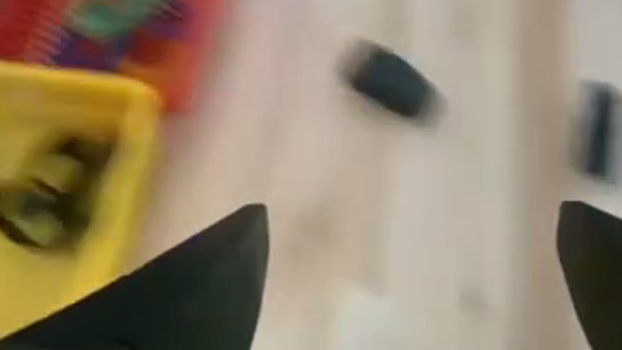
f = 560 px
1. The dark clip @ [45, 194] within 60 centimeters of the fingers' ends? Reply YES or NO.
YES
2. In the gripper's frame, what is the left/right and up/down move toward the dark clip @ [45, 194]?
left: 18.0 centimeters, then down: 8.0 centimeters
